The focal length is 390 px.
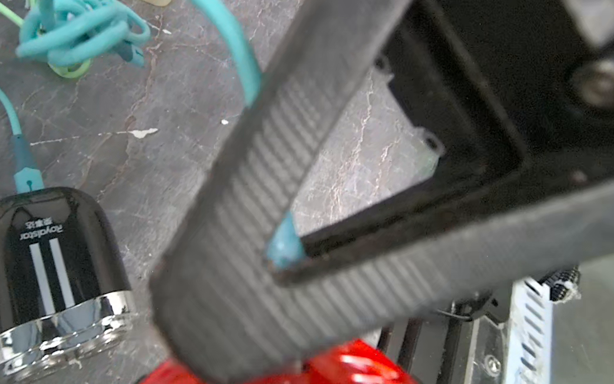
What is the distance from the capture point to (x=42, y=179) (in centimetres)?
19.3

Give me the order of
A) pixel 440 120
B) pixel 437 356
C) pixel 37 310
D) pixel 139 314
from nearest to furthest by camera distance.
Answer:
pixel 440 120, pixel 37 310, pixel 139 314, pixel 437 356

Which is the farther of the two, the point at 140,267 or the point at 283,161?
the point at 140,267

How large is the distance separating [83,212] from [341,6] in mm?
163

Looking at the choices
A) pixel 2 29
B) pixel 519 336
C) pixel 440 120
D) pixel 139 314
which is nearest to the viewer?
pixel 440 120

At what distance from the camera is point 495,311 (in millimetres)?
303

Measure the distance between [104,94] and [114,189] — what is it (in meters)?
0.060

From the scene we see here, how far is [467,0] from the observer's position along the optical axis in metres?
0.058

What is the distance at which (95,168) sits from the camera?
209 millimetres

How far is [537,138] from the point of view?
0.213ft

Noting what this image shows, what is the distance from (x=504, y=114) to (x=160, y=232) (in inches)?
7.41

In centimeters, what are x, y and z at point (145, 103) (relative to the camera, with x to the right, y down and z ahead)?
(-10.3, -5.3, 24.1)

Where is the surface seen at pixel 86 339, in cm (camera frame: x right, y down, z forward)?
(-8.6, 5.3, 15.1)

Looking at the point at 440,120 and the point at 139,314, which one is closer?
the point at 440,120

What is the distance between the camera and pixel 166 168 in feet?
0.755

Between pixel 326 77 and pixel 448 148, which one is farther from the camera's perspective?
pixel 448 148

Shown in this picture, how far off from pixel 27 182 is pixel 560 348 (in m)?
0.380

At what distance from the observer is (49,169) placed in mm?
197

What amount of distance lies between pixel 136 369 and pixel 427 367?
17.6 cm

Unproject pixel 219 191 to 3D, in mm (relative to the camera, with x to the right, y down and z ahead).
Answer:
(-11, 0, 50)

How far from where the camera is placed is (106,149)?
0.709 ft

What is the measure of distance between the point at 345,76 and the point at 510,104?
0.032 m

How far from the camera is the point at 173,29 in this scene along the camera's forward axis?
10.86 inches
